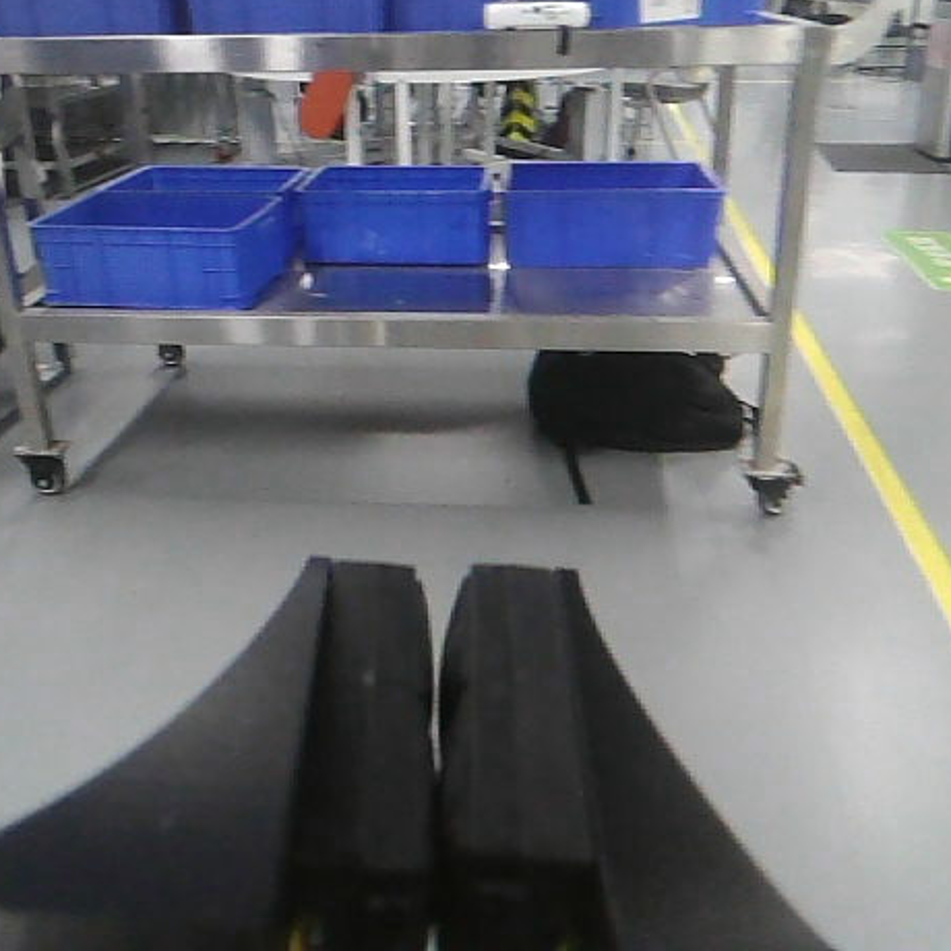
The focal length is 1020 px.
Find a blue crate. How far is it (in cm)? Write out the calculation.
Location: (579, 216)
Edge pixels: (507, 216), (720, 216)
Apparent size = 720 - 507 = 213 px
True size ~ 43.3 cm
Depth = focal length * true size / apparent size = 1020 * 43.3 / 213 = 207.4 cm
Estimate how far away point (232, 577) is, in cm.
177.2
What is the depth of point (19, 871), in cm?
6.1
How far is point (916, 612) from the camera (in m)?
1.65
